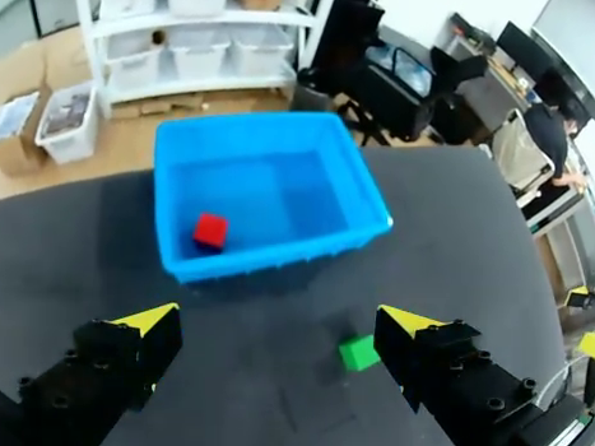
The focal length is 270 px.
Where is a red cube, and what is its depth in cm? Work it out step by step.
Location: (212, 230)
Endpoints: (206, 247), (215, 214)
Apparent size = √((215 - 206)² + (247 - 214)²) = 34 px
Actual size ≈ 3.5 cm
Distance from the camera = focal length × actual size / apparent size = 270 × 3.5 / 34 = 27.8 cm
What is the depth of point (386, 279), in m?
0.314
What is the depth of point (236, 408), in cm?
20.9
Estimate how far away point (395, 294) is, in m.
0.306
